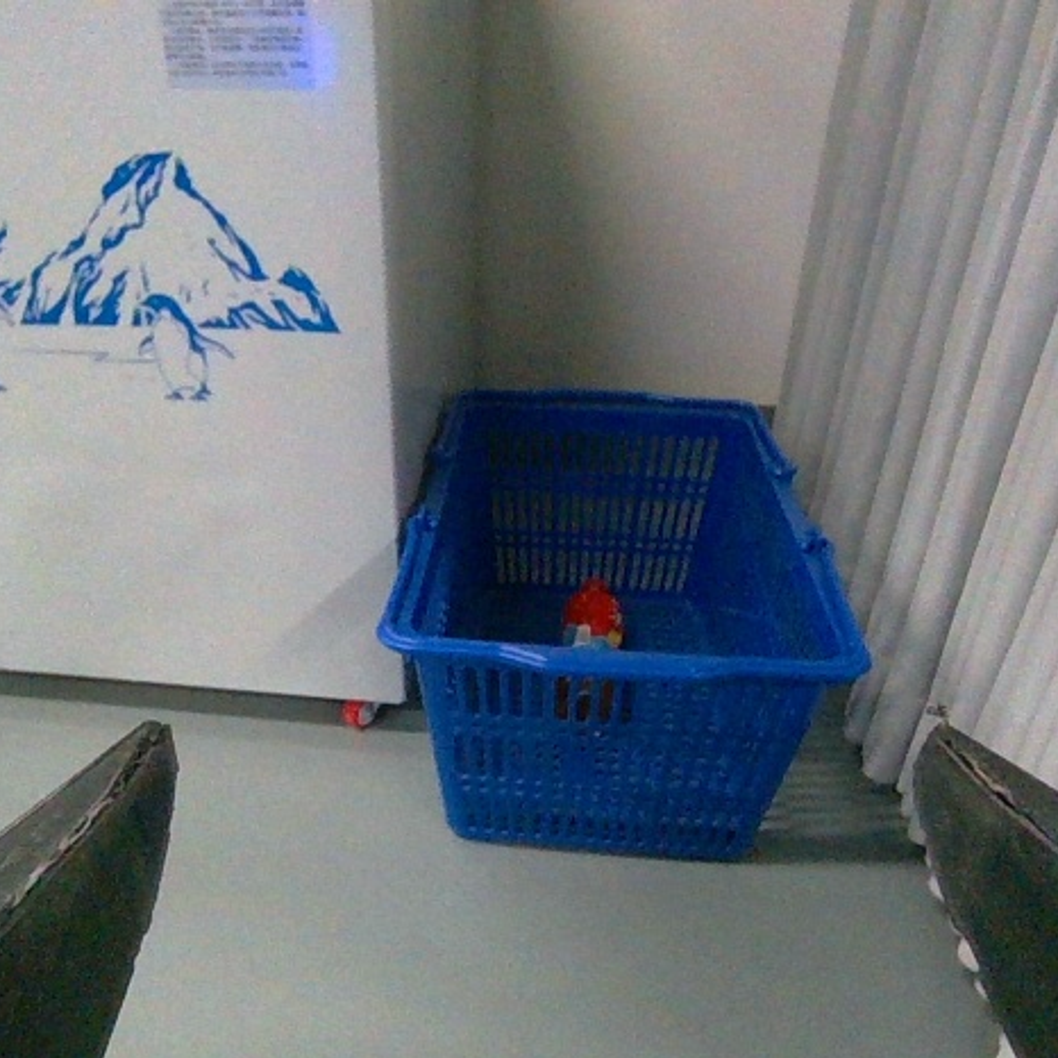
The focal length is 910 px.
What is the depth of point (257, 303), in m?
0.66
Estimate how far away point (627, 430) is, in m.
0.97
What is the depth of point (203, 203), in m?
0.62
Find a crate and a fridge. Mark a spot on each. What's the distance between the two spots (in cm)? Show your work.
Crate: at (652, 748), depth ≈ 71.3 cm
Fridge: at (107, 278), depth ≈ 65.8 cm
Offset across the image ≈ 54.2 cm
Depth offset = 71.3 - 65.8 = 5.5 cm
Total distance = √(offset across the image² + depth offset²) = √(54.2² + 5.5²) = 54.5 cm
